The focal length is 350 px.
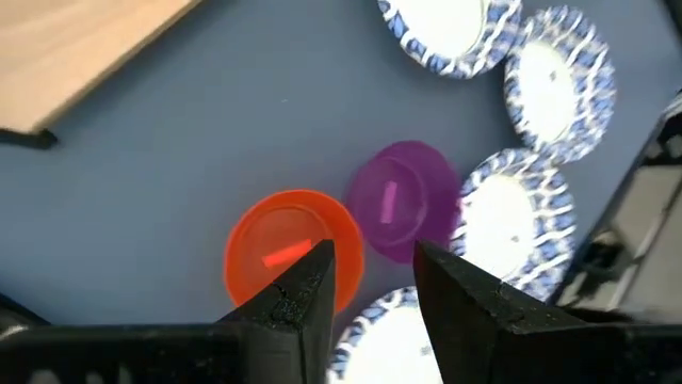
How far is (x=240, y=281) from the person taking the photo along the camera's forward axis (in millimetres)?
295

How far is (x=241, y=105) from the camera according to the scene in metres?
0.305

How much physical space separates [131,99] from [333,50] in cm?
18.5

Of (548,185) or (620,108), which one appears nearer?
(548,185)

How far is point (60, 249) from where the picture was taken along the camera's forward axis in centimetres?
25.2

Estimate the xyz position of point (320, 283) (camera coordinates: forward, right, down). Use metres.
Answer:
(0.075, -0.005, 0.019)

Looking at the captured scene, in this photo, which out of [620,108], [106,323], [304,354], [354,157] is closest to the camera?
[304,354]

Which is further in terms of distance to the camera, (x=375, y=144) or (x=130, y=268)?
(x=375, y=144)

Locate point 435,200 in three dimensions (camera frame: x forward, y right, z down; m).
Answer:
(0.377, 0.100, 0.005)

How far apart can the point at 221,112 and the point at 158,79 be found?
53mm

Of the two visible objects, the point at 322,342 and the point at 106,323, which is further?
the point at 106,323

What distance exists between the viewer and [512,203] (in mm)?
439

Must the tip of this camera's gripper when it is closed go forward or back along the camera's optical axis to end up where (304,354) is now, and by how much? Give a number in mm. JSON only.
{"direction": "back", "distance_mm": 49}

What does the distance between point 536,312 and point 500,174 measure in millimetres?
397

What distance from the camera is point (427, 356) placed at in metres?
0.389

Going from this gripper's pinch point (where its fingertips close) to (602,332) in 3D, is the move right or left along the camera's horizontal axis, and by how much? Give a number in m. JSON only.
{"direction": "right", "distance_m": 0.019}

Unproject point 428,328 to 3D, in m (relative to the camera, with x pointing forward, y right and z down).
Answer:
(0.093, 0.023, 0.036)

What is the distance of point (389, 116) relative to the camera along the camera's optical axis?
1.212ft

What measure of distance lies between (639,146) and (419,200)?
446 millimetres

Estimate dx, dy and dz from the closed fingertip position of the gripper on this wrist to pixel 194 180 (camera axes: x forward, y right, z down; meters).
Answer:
(0.181, -0.137, -0.032)

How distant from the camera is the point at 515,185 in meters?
0.437

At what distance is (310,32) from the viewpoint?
33.0 cm

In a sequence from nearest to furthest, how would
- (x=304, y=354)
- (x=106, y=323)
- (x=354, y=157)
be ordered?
(x=304, y=354) → (x=106, y=323) → (x=354, y=157)

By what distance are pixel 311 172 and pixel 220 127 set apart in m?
0.092

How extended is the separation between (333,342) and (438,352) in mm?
277

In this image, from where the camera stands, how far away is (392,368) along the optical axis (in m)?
0.370

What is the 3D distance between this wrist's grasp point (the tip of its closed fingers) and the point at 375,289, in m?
0.272
